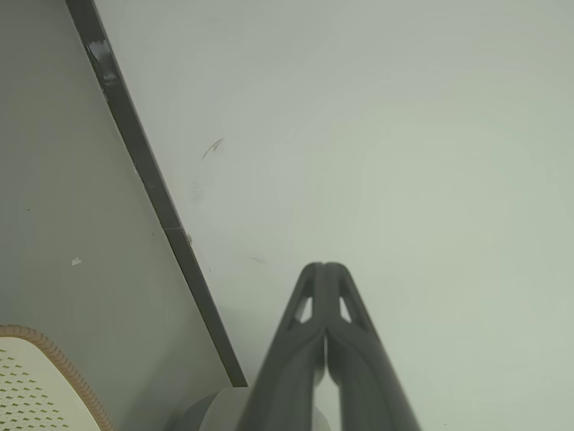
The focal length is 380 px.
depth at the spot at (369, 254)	77 centimeters
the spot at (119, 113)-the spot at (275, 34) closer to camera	The spot at (275, 34)
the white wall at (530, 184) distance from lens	63 centimeters
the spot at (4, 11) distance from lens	53 centimeters
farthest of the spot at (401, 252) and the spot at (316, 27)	The spot at (401, 252)
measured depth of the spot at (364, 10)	56 centimeters
